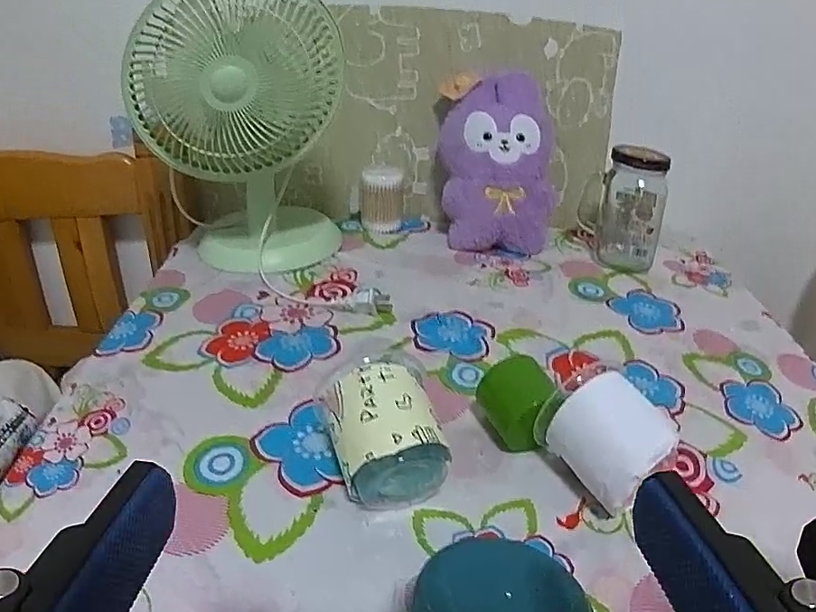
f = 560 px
[request] Moving the green fan away from the photo's centre by pulling: which side is the puller on, right or left?
[reply] Left.
[request] Moving sideways, through which edge could the green fan leave the frame after the shorter trip: right or left?
[reply] Left.
[request] Which direction, right or left in the image, do you nudge the pale yellow cup at pixel column 391, row 432 to move it nearer the white cup at pixel column 613, row 441?
[reply] Right.
[request] Would a gripper moving from the white cup at pixel column 613, row 441 to the pale yellow cup at pixel column 391, row 432 need to go leftward in the frame?
[reply] Yes.
